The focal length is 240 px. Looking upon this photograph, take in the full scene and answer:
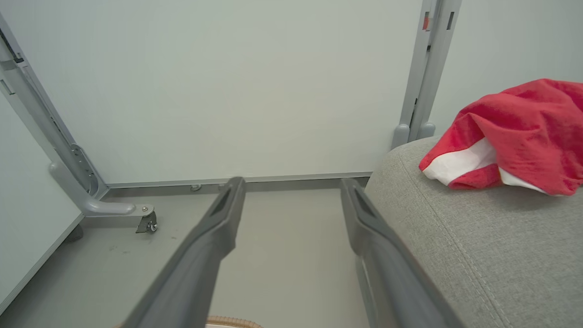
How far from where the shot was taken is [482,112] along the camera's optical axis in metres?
0.287

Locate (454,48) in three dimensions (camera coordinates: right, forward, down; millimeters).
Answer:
(376, 552, -267)

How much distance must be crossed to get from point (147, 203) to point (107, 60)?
472mm

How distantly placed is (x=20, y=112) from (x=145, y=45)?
0.331 m

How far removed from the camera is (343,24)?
52.5cm

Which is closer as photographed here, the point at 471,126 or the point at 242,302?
the point at 471,126

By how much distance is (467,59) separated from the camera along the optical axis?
1.850 feet

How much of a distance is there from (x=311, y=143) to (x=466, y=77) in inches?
16.38

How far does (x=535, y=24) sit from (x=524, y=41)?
1.51 inches

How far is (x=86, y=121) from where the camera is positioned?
2.126 ft

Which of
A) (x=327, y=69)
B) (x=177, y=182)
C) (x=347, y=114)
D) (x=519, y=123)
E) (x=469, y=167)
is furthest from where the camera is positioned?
(x=177, y=182)

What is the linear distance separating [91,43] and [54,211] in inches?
17.24

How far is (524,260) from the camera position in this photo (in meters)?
0.207

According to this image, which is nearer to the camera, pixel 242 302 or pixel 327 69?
pixel 242 302

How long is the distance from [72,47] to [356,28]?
2.207ft

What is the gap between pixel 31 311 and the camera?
517 mm

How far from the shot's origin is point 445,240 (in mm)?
258

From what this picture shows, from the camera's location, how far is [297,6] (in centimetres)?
50.4

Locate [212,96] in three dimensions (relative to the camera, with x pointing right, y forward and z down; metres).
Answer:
(-0.207, 0.615, -0.175)

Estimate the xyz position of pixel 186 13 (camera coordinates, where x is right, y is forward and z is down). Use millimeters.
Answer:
(-228, 505, -328)

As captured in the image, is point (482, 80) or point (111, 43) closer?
point (111, 43)

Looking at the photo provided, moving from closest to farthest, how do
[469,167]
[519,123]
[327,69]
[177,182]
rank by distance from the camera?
[519,123] → [469,167] → [327,69] → [177,182]

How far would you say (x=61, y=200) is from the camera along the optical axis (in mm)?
603
